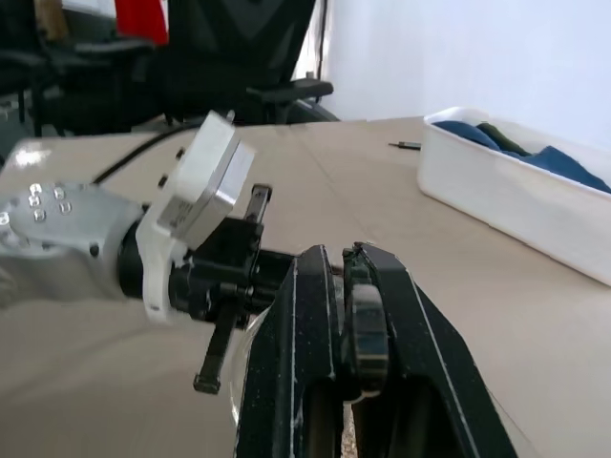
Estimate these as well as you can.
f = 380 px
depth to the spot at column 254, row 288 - 20 centimetres
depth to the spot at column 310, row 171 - 51 centimetres
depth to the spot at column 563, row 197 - 35 centimetres
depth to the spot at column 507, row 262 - 38 centimetres
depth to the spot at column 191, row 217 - 16 centimetres
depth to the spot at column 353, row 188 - 48 centimetres
